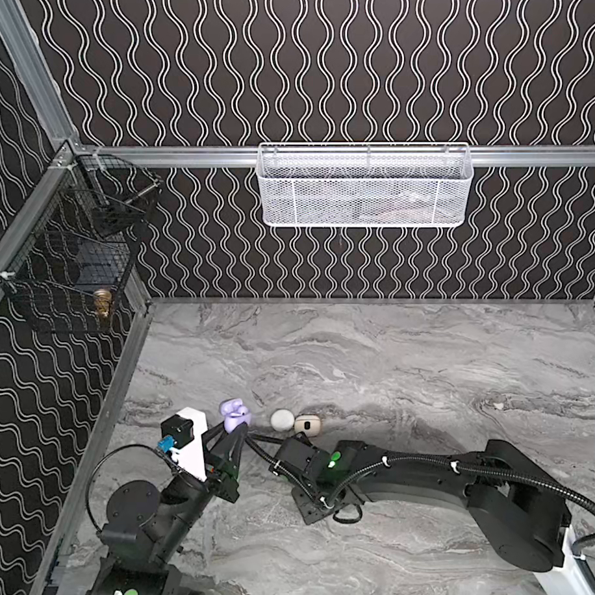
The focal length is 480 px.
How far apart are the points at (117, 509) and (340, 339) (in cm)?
70.0
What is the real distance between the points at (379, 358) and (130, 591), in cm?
71.1
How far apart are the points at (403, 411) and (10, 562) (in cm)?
74.7
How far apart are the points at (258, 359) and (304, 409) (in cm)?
17.9
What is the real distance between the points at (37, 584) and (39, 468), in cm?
20.9
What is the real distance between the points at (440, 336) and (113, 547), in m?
0.833
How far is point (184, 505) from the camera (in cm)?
60.8
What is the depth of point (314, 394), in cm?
106.0
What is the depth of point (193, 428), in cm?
59.4
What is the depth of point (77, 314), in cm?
97.5
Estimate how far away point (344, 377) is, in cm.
108.4
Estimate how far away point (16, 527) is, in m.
0.813
